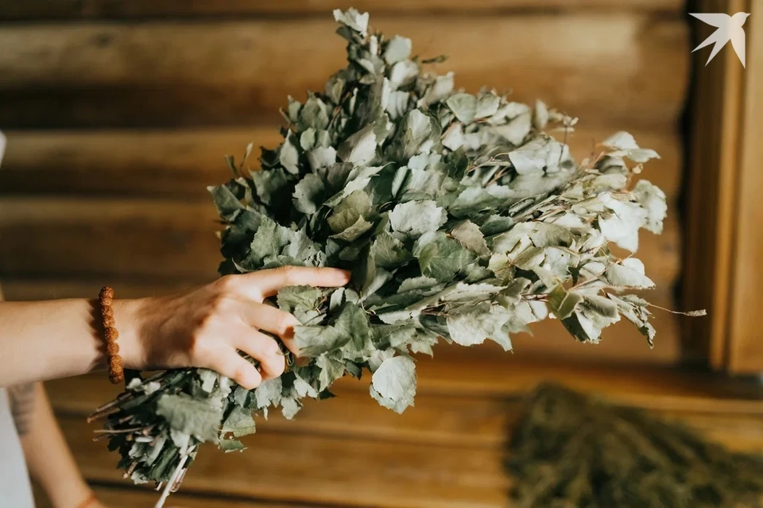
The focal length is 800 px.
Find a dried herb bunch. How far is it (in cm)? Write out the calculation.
Location: (404, 243)
Edge pixels: (98, 410), (631, 136)
Span in pixels = √((631 − 98)² + (410 − 136)²) = 599 px
Real span ≈ 44.0 cm
Depth = focal length × real span / span in pixels = 800 × 44.0 / 599 = 58.8 cm
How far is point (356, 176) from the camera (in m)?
0.574
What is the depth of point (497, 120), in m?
0.673
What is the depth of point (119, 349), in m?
0.559
